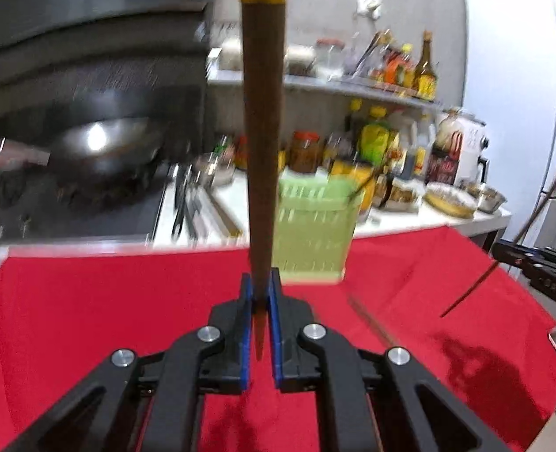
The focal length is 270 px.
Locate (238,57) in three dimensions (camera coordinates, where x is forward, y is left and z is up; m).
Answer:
(0.591, 0.093, 0.426)

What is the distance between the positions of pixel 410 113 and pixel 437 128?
0.376ft

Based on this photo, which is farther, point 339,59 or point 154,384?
point 339,59

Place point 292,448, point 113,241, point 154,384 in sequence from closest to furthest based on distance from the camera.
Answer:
point 154,384 → point 292,448 → point 113,241

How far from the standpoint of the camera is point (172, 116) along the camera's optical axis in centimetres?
70.0

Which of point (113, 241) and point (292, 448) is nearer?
point (292, 448)

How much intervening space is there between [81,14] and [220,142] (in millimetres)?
581

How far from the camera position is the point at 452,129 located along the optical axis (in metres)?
0.737

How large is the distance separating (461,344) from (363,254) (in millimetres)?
238

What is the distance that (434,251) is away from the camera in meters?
0.490

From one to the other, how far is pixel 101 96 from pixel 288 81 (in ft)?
1.756

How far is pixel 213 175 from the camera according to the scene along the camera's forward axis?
2.187ft

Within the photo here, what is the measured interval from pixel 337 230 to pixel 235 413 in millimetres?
255

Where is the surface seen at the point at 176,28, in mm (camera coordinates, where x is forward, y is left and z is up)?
(552, 263, 532)

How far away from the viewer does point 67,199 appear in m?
0.501

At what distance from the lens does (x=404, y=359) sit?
2.61 inches

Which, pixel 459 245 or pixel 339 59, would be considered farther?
pixel 339 59

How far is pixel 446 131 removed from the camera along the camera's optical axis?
2.489 feet

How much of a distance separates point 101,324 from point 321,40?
2.657ft

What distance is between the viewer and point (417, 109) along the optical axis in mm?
836

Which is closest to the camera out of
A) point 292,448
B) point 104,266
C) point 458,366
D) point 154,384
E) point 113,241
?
point 154,384

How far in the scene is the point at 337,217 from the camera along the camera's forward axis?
1.145 feet

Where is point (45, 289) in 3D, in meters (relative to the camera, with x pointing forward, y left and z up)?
(0.285, 0.339, -0.099)
